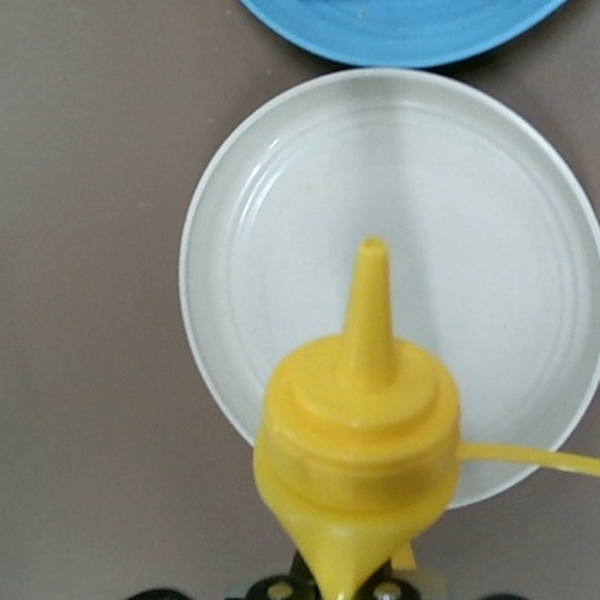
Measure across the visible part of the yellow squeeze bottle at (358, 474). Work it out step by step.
Real size ≈ 4.1 cm
Opposite edges: (255, 474), (457, 474)
Size in pixels = 457 - 255 = 202 px
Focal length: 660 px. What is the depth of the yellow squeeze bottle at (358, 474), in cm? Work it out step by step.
Distance from the camera = focal length · real size / size in pixels = 660 · 4.1 / 202 = 13.4 cm
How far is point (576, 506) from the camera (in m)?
0.311
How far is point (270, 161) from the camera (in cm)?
30.7
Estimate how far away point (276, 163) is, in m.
0.307
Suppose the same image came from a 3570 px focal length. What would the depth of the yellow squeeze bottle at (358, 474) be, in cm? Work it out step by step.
Distance from the camera = focal length · real size / size in pixels = 3570 · 4.1 / 202 = 72.5 cm
